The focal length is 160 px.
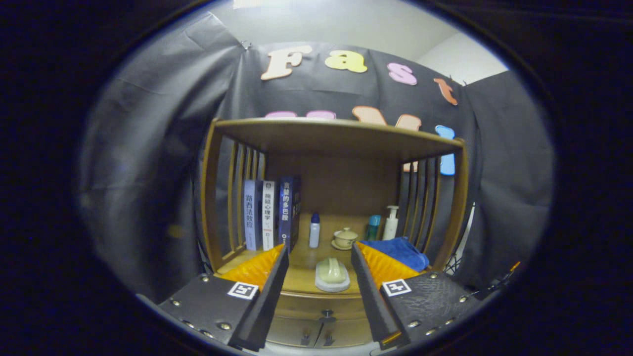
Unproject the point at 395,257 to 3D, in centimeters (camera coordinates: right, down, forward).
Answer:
(19.9, 22.1, 35.6)

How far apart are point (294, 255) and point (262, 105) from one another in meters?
0.736

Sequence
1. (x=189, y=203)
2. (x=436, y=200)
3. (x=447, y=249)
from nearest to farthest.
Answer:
(x=447, y=249), (x=436, y=200), (x=189, y=203)

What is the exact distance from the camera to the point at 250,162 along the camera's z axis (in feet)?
1.536

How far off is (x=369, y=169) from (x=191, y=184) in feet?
2.541

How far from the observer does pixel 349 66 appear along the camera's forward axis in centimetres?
64.2

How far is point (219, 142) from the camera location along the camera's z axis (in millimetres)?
300

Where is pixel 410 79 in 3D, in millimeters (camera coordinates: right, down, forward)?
(522, -700, 631)

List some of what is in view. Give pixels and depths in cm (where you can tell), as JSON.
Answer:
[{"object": "countertop", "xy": [301, 282], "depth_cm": 30.5}, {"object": "drawer", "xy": [324, 307]}, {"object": "blue cloth", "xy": [403, 251], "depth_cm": 38.3}]

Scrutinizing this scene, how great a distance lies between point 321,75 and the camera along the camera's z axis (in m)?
0.642

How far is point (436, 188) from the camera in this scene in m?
0.346

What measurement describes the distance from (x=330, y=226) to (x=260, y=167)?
37.4 cm

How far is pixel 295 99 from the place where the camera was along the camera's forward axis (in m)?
0.643

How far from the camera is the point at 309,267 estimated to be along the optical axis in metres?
0.382

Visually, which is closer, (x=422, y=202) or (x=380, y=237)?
(x=422, y=202)

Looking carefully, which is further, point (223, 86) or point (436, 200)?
point (223, 86)

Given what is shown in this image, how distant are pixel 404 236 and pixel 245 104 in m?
0.956

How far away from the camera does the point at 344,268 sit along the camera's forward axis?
33.1 centimetres
